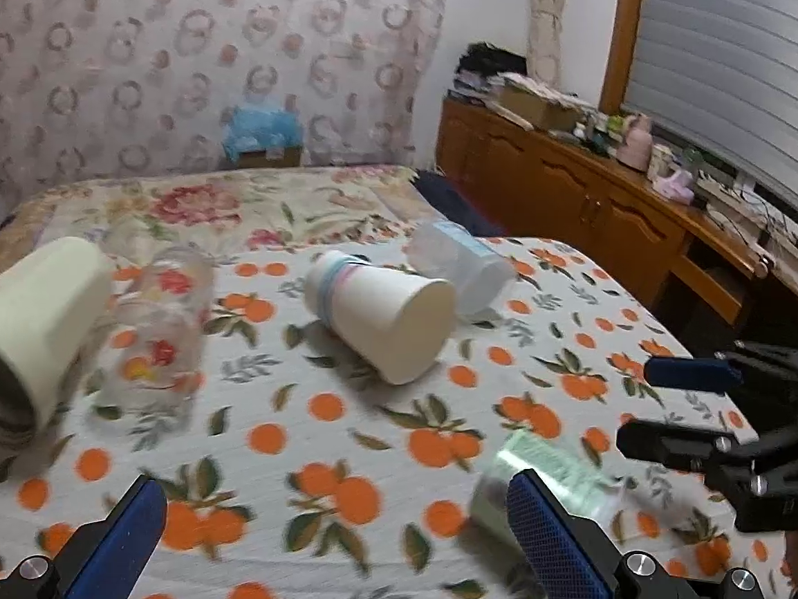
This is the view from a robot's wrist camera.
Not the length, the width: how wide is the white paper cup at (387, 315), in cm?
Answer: 5.9 cm
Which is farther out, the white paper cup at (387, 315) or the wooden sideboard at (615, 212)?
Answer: the wooden sideboard
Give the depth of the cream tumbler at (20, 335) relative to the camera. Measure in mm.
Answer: 173 mm
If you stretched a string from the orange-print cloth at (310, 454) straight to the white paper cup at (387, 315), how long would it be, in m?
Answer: 0.087 m
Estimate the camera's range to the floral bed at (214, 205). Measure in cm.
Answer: 112.2 cm
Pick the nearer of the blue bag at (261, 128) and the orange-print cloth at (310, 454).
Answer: the orange-print cloth
